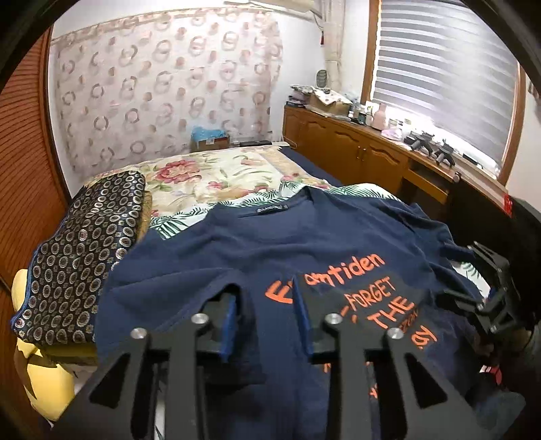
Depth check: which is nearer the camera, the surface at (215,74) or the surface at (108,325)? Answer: the surface at (108,325)
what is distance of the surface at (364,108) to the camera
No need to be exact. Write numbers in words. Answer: five feet
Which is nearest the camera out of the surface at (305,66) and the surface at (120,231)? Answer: the surface at (120,231)
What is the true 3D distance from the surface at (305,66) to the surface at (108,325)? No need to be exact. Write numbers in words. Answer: eight feet
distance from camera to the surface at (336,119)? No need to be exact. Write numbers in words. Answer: five feet
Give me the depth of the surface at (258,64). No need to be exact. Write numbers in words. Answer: five feet
